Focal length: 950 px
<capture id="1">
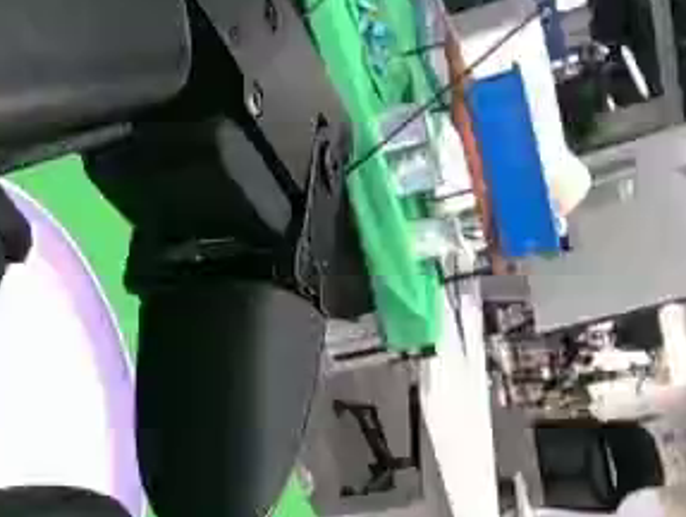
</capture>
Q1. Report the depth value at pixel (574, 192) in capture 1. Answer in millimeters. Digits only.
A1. 1259

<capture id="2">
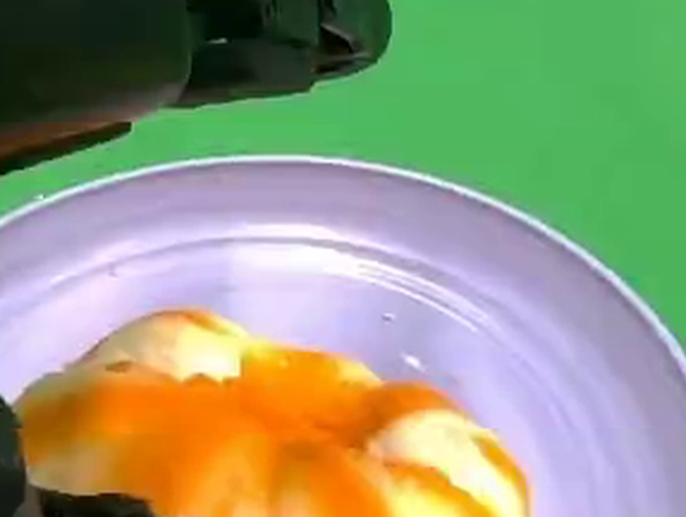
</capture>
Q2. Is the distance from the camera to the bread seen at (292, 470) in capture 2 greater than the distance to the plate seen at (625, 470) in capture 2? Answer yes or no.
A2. No

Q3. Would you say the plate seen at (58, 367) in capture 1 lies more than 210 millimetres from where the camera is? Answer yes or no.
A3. Yes

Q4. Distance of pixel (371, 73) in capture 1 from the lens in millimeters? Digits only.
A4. 1144

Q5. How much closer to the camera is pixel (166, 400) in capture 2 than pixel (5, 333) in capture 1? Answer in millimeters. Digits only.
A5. 240

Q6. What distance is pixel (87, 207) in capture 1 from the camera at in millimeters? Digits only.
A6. 529

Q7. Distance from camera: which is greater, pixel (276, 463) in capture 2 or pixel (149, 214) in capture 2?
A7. pixel (149, 214) in capture 2

